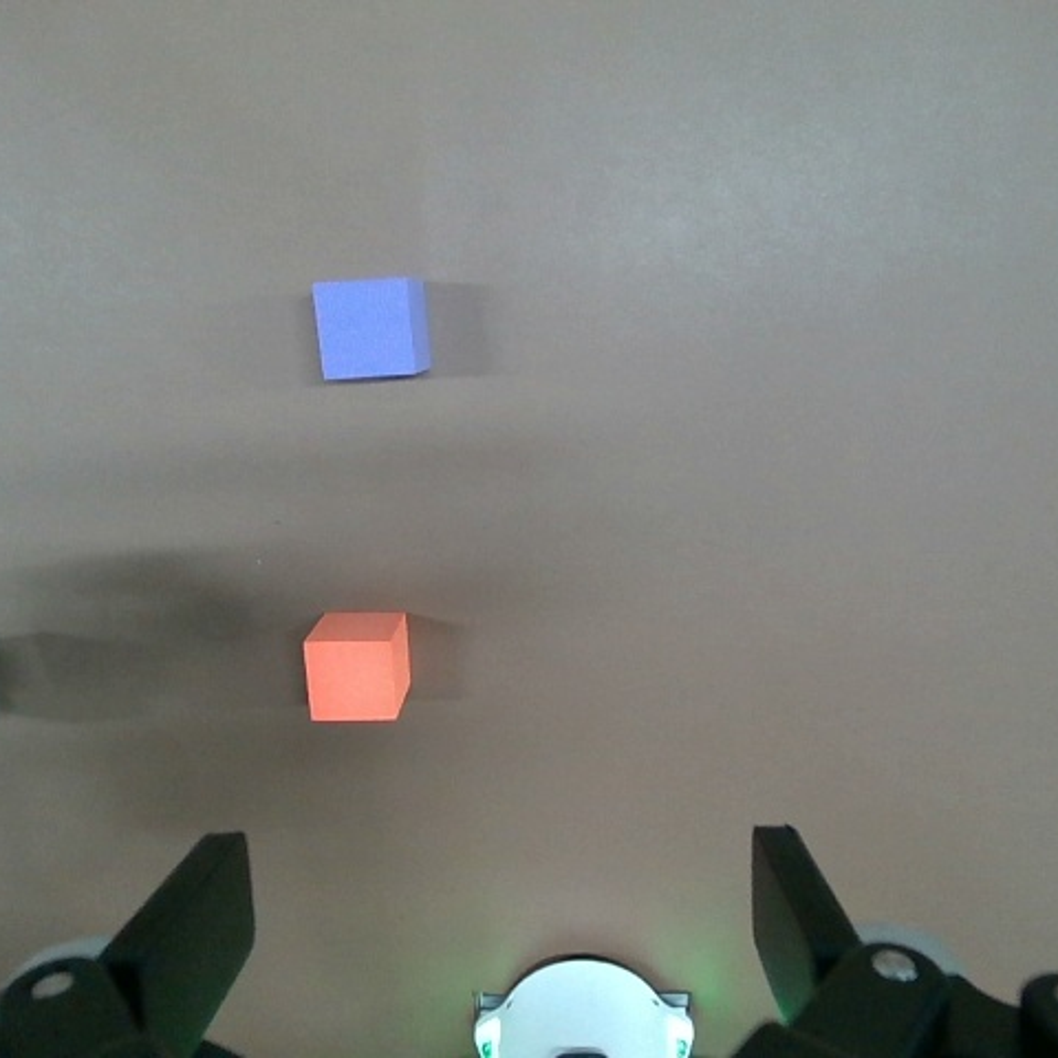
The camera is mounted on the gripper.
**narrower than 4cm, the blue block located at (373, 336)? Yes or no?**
no

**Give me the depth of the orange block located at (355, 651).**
59.4cm

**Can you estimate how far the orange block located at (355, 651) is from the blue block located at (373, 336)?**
21.6cm

